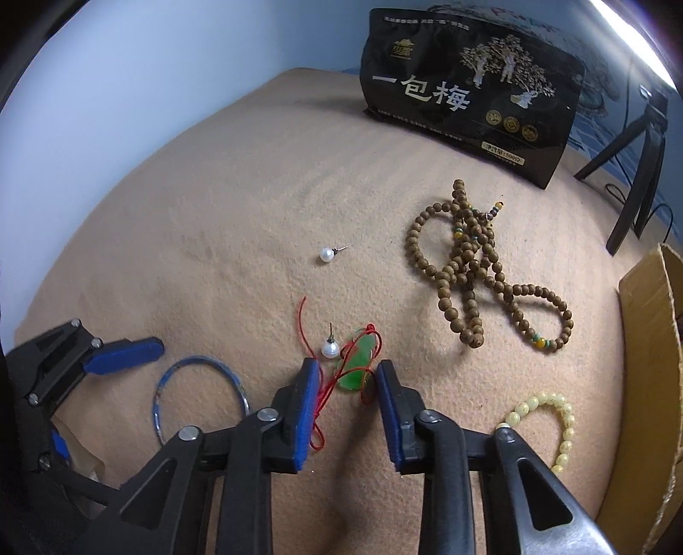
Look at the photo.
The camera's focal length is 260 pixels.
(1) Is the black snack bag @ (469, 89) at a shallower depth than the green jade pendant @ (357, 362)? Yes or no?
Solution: No
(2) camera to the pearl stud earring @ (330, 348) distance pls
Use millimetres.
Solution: 127 mm
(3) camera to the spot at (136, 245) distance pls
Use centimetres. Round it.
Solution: 19 cm
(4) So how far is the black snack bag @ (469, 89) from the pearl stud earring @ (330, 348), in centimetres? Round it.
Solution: 27 cm
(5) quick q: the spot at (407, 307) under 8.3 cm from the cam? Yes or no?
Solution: No
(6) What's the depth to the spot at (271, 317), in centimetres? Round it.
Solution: 14 cm
